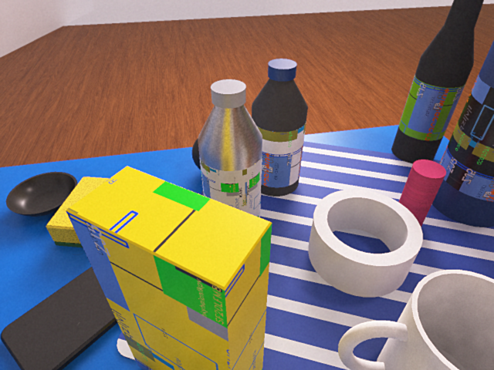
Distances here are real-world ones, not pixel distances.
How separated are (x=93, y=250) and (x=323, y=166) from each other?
367 millimetres

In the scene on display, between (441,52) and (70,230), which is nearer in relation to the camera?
(70,230)

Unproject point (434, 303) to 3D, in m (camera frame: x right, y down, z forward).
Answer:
(0.138, 0.088, 0.255)

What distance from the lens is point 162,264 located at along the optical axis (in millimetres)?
148

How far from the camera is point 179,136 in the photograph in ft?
7.17

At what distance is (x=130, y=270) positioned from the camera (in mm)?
170

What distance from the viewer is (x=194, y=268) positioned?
0.14 m

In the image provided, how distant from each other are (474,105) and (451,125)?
2.28 m

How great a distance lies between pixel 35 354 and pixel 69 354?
0.090 feet

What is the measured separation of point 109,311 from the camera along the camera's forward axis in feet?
1.01

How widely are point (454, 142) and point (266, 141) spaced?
207 millimetres

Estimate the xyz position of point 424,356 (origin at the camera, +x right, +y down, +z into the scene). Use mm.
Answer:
(102, 99, 199)

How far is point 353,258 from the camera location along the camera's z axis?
0.30 metres

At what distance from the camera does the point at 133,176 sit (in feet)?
0.61

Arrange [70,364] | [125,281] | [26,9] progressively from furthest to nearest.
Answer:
[26,9]
[70,364]
[125,281]

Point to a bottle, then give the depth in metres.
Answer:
(231,150), 0.303 metres

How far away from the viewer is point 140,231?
6.12 inches
